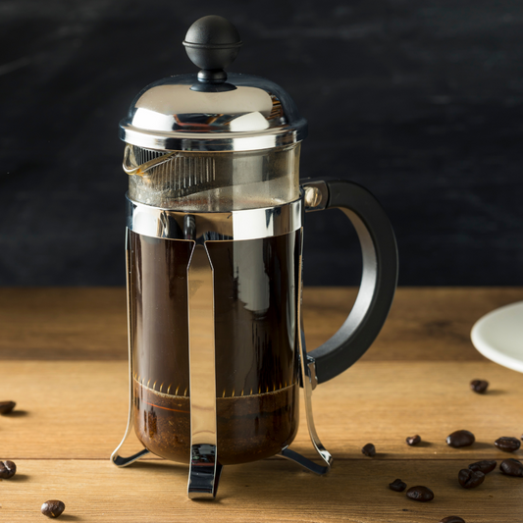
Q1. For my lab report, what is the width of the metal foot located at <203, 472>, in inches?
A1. ~0.5 inches.

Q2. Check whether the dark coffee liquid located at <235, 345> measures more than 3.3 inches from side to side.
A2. No.

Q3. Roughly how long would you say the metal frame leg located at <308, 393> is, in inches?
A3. ~4.1 inches.

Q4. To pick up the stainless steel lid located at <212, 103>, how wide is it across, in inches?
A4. ~2.4 inches.

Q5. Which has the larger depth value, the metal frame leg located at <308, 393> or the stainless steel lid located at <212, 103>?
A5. The metal frame leg.

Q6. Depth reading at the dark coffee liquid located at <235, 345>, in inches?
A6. ~17.2 inches.

